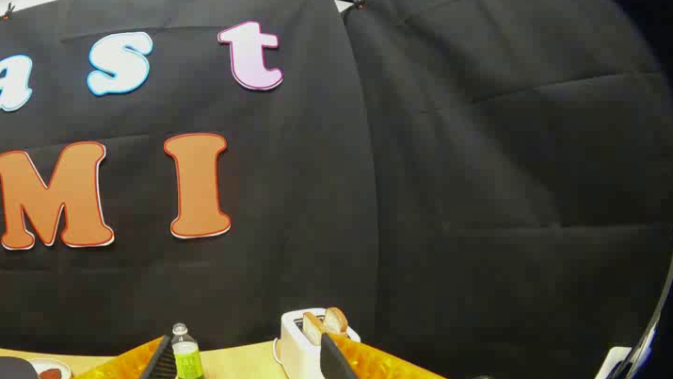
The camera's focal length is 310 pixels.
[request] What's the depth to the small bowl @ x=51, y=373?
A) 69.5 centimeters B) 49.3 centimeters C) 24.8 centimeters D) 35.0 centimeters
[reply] D) 35.0 centimeters
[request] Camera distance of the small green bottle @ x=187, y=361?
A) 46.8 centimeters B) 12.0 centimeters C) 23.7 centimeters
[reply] A) 46.8 centimeters
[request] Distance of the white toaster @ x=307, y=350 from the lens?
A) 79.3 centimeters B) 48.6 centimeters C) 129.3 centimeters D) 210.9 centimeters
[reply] B) 48.6 centimeters
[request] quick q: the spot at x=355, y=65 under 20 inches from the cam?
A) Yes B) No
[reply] B) No
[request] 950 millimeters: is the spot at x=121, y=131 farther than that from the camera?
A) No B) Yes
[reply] A) No
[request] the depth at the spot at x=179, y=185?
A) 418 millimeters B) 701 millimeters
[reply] B) 701 millimeters
